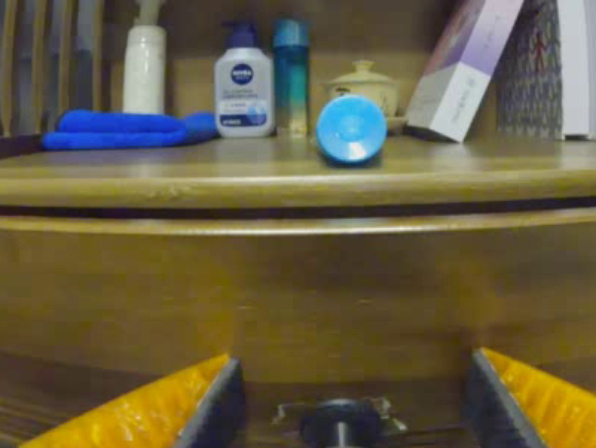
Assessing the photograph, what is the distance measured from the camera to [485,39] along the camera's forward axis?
359mm

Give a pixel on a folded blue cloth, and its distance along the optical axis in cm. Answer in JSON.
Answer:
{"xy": [125, 131], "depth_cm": 42.3}

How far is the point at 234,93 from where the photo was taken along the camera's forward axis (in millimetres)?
481

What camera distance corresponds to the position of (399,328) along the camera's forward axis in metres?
0.14

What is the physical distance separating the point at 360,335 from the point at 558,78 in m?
0.36

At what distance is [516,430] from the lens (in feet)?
0.32

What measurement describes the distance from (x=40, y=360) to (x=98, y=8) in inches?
19.91

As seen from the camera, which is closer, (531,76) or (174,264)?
(174,264)

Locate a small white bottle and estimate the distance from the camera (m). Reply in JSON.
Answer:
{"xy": [244, 94], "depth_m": 0.483}

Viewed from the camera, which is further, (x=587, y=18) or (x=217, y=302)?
(x=587, y=18)

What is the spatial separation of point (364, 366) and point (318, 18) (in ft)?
1.63

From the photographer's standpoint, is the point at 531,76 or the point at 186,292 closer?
the point at 186,292

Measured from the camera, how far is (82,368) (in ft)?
0.52

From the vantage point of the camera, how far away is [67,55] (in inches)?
17.54

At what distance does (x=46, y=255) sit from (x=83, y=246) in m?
0.02

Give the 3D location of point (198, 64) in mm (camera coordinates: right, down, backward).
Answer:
(-127, -219, -549)

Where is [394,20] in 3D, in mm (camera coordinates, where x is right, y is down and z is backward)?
(111, -276, -512)

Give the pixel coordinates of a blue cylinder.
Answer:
[351, 128]

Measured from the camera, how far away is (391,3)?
50.6 centimetres

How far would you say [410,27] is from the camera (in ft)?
1.68

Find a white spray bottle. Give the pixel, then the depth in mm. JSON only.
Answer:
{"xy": [144, 66], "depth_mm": 506}
